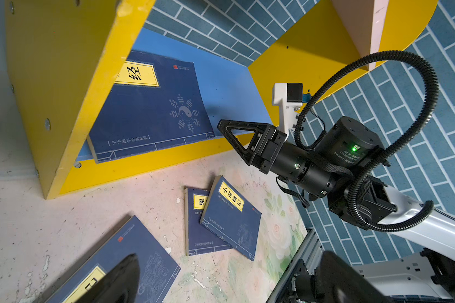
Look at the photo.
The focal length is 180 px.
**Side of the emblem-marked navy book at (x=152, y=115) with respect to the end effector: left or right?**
Left.

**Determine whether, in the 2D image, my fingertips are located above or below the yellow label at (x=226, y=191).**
In the 2D image, the fingertips are below the yellow label at (x=226, y=191).

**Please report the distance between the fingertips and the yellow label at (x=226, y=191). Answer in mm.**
Estimated at 389 millimeters.

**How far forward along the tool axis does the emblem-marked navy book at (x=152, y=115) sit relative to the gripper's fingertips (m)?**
Looks like 0.186 meters.

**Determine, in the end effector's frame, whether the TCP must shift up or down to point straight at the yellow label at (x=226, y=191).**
Go down.

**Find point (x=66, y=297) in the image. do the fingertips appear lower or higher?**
In the image, the fingertips appear higher than point (x=66, y=297).

